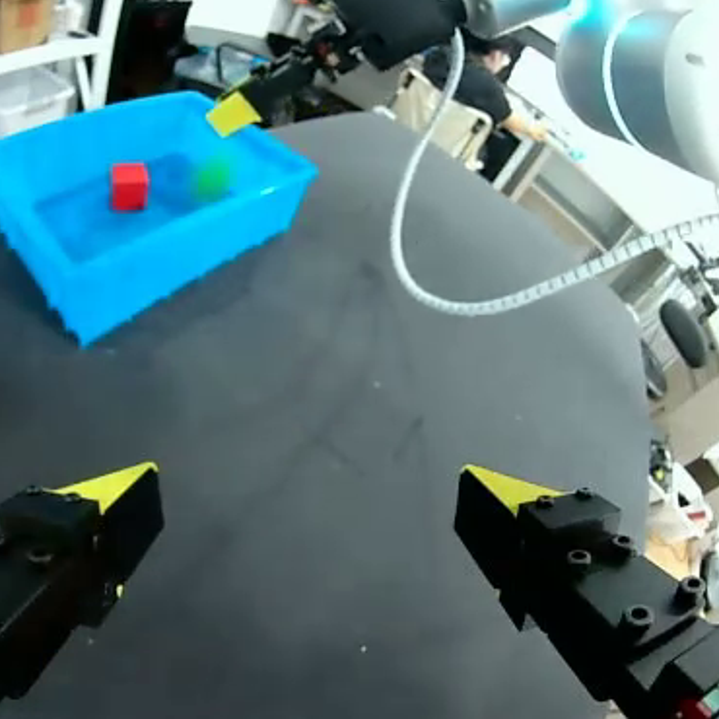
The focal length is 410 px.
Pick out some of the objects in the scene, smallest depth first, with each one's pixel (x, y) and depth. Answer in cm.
1. red cube: [129, 181]; 29.6 cm
2. green object: [212, 177]; 37.9 cm

